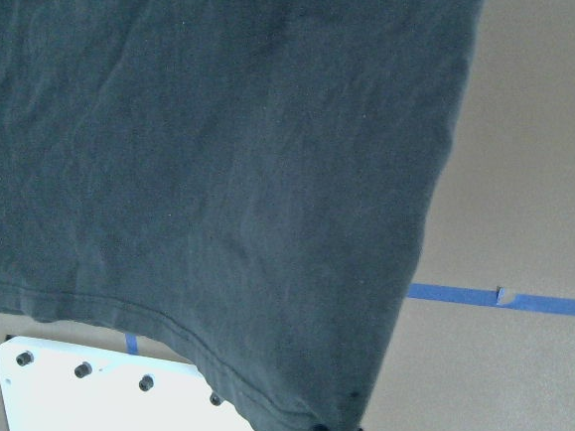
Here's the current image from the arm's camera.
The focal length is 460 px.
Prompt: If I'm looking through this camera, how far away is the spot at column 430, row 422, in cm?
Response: 30.0 centimeters

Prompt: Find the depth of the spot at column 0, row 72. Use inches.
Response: 13.4 inches

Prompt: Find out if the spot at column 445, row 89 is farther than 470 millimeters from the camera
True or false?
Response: false

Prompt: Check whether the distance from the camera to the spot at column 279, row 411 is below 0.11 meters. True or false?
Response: false

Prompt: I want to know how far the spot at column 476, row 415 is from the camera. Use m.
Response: 0.289 meters

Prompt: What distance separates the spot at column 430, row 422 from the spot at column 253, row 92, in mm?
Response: 240 millimeters

